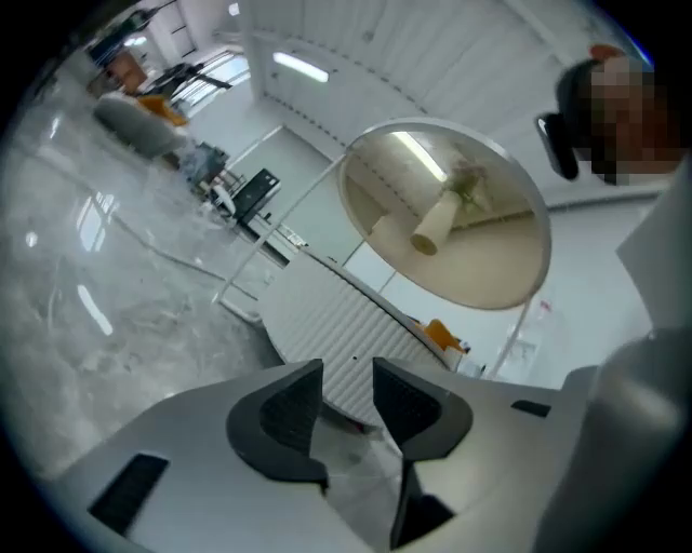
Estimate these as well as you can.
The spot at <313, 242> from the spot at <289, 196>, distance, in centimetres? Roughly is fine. 115 cm
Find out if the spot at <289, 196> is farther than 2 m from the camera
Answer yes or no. yes
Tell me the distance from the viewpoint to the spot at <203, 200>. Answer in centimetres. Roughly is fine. 126 cm
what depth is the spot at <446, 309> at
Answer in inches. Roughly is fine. 76 in
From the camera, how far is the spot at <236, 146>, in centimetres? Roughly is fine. 267 cm
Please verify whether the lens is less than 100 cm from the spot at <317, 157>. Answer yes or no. no
